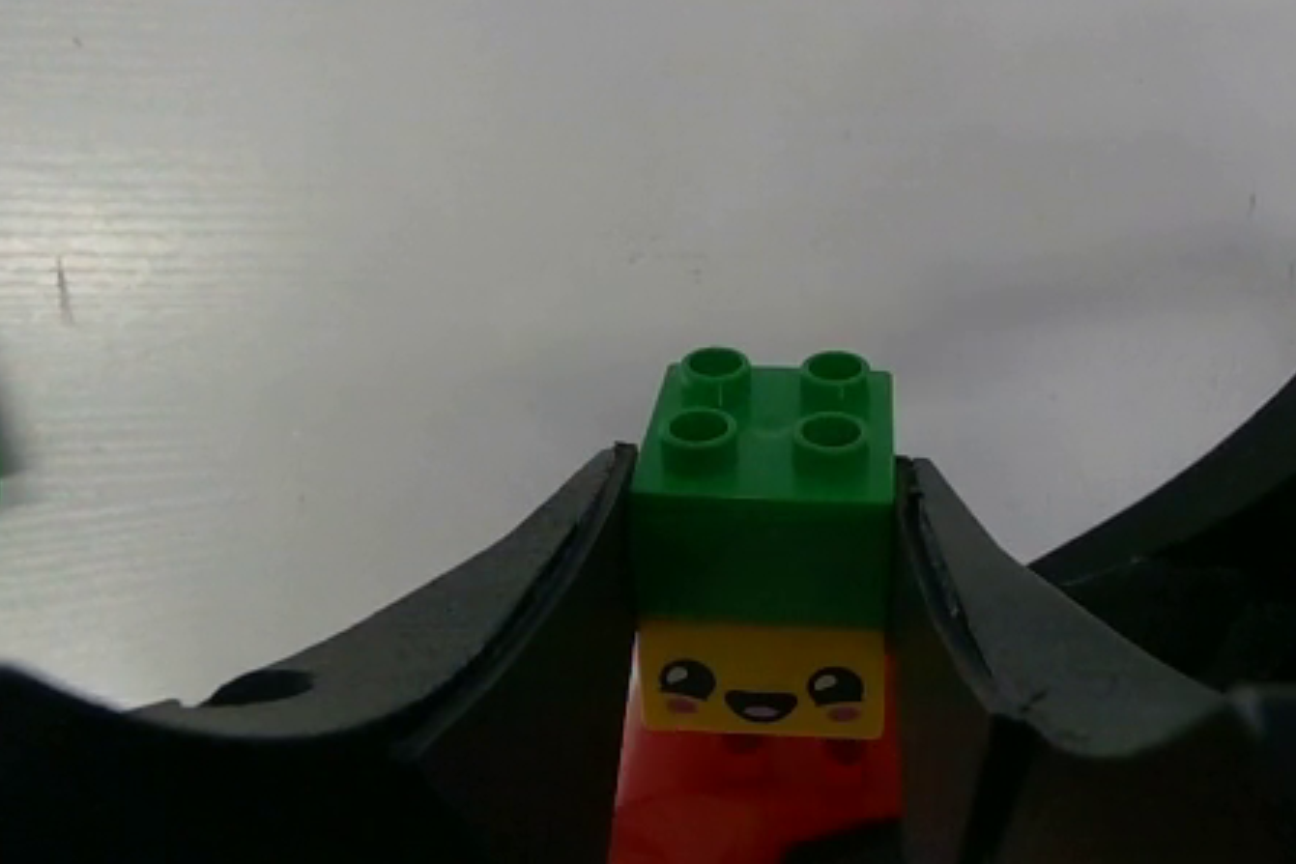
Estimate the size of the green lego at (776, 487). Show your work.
True size ≈ 3.0 cm
Edge pixels: (633, 484), (891, 491)
Size in pixels = √((891 − 633)² + (491 − 484)²) = 258 px
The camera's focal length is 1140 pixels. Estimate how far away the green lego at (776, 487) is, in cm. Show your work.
Depth = focal length × true size ÷ size in pixels = 1140 × 3.0 ÷ 258 = 13.3 cm
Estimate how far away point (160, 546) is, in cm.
32.2
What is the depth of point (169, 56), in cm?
32.2
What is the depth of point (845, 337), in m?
0.409
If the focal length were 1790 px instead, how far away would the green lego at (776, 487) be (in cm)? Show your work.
Depth = focal length × true size ÷ size in pixels = 1790 × 3.0 ÷ 258 = 20.8 cm
